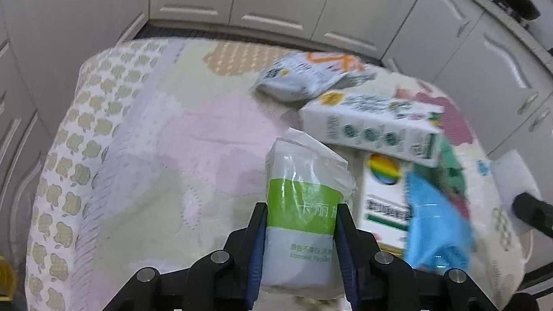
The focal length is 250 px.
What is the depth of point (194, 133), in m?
0.21
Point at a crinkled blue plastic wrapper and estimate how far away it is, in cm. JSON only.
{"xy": [440, 244], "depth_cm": 15.9}
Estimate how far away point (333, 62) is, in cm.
25.1
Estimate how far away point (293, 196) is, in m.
0.11
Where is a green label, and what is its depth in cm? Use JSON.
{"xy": [298, 206], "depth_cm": 10.6}
